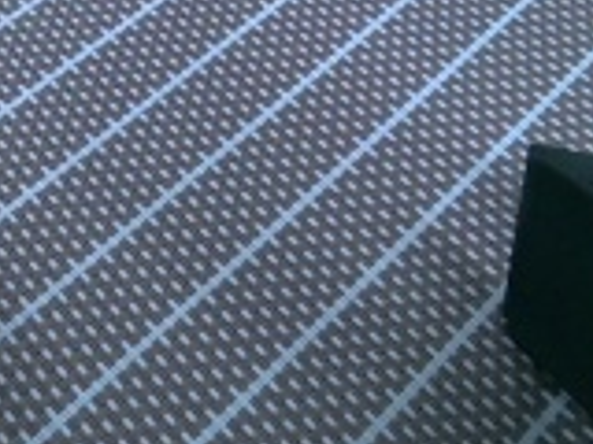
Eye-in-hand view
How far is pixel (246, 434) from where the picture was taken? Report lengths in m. It's 0.098 m away.
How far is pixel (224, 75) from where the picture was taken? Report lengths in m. It's 0.117 m away.
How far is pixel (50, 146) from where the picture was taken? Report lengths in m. It's 0.108 m away.
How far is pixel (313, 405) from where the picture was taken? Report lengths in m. It's 0.100 m away.
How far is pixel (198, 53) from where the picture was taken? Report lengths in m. It's 0.118 m away.
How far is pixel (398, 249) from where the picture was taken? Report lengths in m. It's 0.111 m away.
